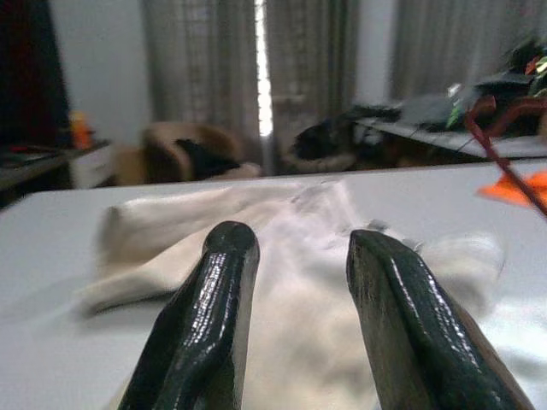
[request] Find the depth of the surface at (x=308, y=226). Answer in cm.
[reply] 44.3
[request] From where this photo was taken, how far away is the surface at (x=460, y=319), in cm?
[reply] 6.2
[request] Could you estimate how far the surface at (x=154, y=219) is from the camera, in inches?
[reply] 15.9
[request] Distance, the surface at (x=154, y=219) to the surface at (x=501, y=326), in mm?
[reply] 374
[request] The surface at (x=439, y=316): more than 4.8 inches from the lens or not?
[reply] no
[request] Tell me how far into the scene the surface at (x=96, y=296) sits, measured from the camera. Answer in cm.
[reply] 36.5
